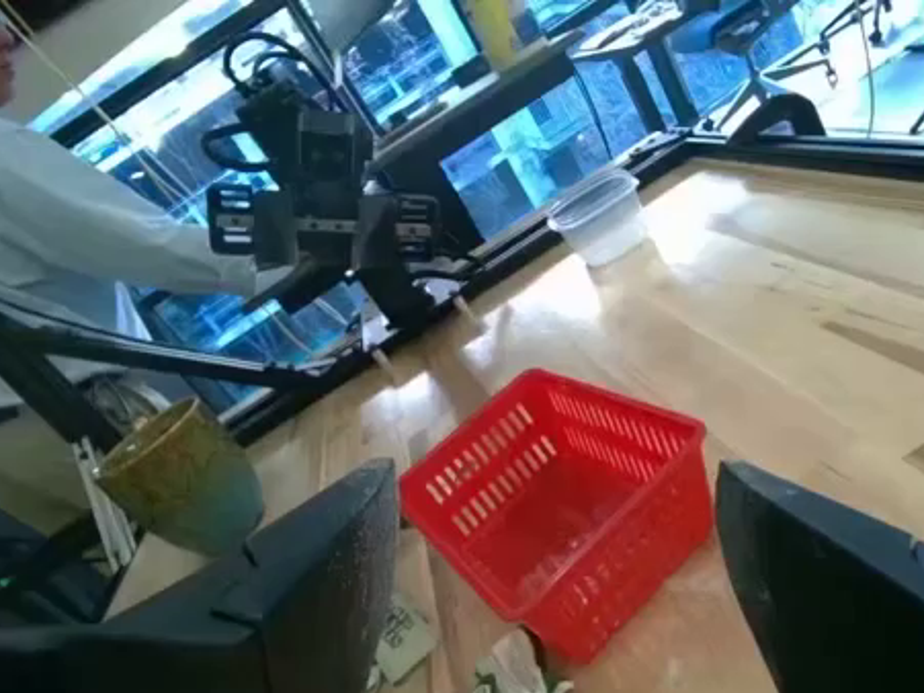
Input: If you swept your gaze across the photo from one side edge to the other, which edge, left or right, should you start from to reach the brown mug as early as possible?
Output: Left
Input: If you cut the picture in two and binned the half without the brown mug, which half, right or left, did you bin?
Output: Right
